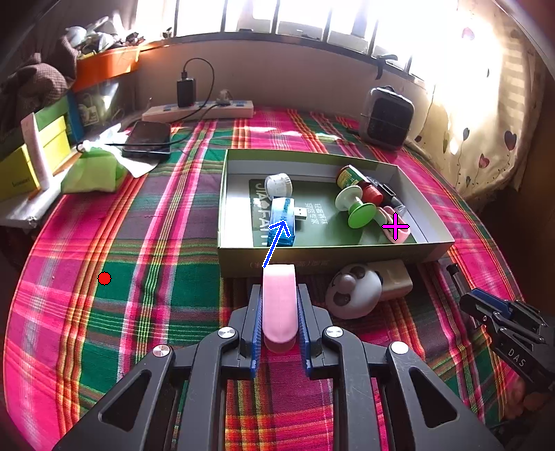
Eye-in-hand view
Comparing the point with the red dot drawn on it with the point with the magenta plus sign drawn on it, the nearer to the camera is the point with the red dot drawn on it.
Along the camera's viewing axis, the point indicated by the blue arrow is 17.9 cm out.
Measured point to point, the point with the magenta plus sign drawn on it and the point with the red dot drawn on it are 28.0 cm apart.
